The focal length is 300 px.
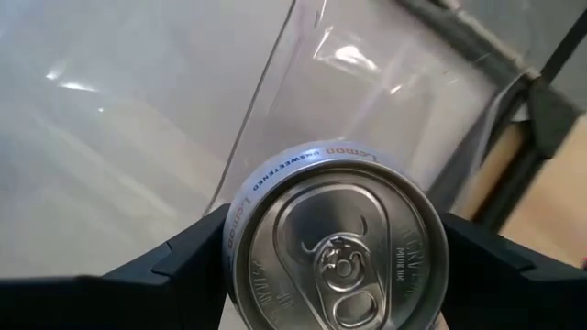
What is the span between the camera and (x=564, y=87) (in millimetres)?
352

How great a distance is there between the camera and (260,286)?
0.086 metres

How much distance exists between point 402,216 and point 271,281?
0.043 m

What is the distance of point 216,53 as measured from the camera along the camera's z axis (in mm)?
293

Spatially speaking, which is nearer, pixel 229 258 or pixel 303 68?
pixel 229 258

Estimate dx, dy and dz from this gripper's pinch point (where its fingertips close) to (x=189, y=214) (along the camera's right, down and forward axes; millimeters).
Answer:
(-113, 28, 172)

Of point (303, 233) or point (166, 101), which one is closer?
point (303, 233)

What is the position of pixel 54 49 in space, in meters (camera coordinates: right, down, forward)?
(-0.225, -0.107, 0.272)

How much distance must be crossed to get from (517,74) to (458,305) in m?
0.349

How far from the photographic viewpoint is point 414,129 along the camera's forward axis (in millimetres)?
316

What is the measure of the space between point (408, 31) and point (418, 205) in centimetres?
29.5

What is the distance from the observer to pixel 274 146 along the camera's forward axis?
296mm

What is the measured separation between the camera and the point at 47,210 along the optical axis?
0.866 feet

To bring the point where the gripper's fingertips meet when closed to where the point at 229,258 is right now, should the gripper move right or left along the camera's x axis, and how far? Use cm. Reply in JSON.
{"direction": "left", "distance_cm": 3.0}

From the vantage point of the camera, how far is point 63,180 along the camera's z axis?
26.7 centimetres

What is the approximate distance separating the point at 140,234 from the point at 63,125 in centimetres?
12.2

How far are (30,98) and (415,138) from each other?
37.2 cm

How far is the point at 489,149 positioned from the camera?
12.57 inches

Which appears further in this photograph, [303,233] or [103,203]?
[103,203]

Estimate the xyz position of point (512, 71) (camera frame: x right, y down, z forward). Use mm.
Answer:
(238, -105, 327)

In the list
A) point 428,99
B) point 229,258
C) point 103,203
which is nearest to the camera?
point 229,258

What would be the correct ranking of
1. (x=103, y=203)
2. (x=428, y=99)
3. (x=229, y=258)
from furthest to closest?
1. (x=428, y=99)
2. (x=103, y=203)
3. (x=229, y=258)

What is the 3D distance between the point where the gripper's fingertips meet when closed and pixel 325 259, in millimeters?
24

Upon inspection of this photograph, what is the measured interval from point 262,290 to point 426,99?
0.975 ft

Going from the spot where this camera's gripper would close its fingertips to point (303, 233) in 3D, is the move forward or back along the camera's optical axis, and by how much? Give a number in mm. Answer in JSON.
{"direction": "back", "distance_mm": 22}

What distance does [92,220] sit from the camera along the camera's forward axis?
0.269 meters

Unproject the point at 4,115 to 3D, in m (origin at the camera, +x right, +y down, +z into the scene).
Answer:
(-0.262, -0.045, 0.263)
